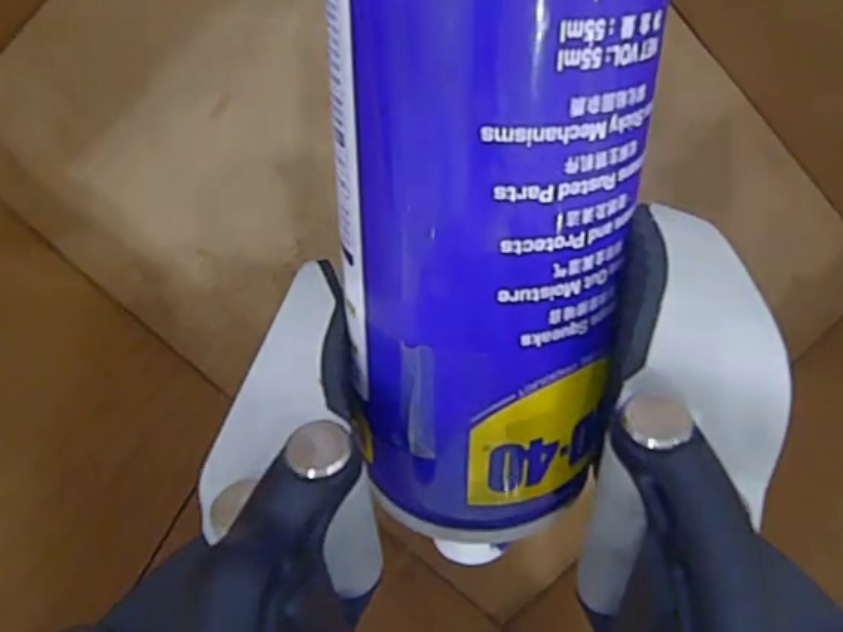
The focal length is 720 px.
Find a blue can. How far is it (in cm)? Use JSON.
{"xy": [492, 36], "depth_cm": 7.6}
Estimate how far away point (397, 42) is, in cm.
7.9
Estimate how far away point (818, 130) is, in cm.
23.7
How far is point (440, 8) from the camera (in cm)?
7.5
